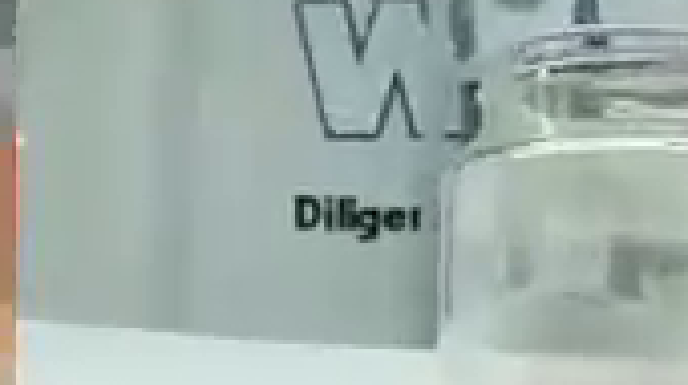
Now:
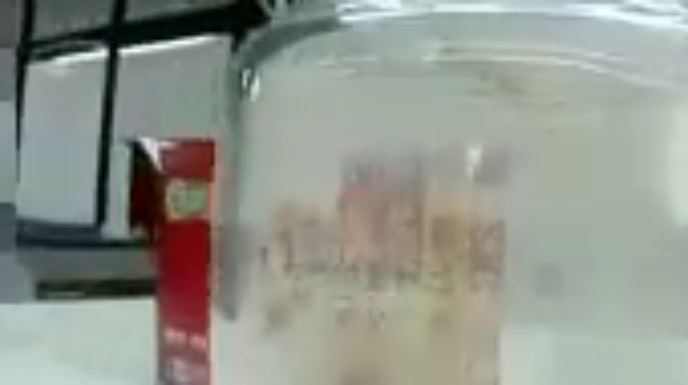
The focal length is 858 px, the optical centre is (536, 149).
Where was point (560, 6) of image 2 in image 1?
moved
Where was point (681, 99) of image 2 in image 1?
moved
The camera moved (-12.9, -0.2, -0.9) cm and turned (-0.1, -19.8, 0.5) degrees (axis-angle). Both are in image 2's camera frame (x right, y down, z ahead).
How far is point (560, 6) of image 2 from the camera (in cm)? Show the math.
In image 1: it moved, so can't triangulate
Estimated depth ≈ 7.1 cm
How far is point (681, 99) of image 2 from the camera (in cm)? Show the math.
In image 1: it moved, so can't triangulate
Estimated depth ≈ 7.1 cm
